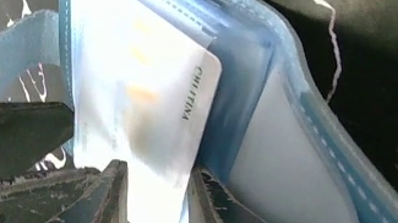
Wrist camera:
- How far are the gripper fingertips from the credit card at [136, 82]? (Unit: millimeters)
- Around 30 mm
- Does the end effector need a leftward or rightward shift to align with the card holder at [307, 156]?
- Right
